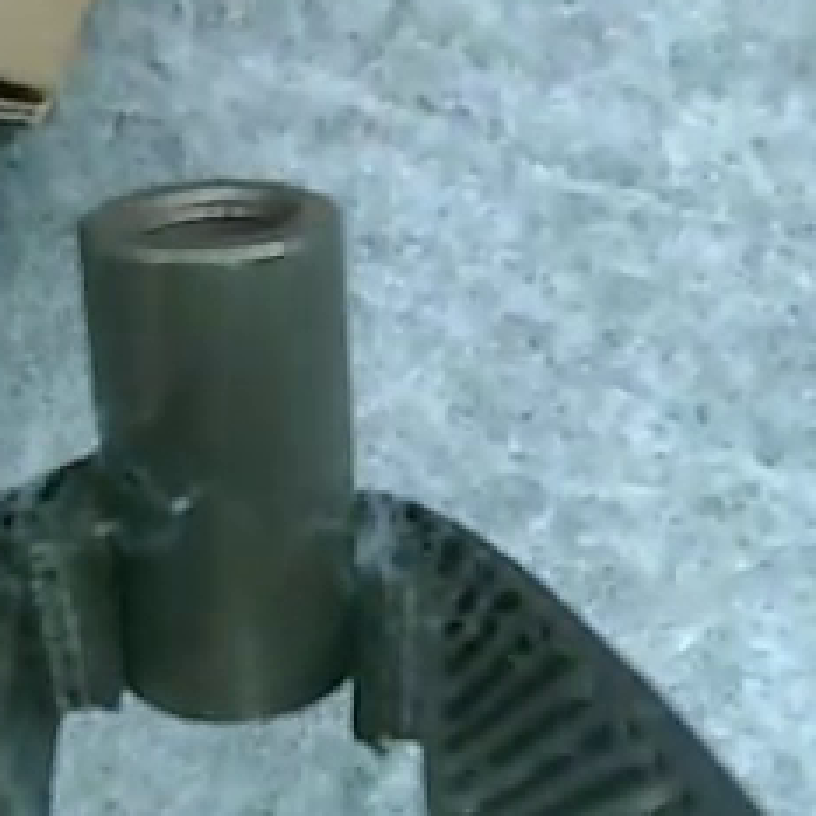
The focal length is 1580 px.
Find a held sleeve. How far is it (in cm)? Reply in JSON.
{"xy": [215, 341], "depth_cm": 9.6}
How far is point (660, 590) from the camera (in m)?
0.15
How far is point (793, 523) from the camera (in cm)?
15.3
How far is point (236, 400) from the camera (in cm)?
9.7
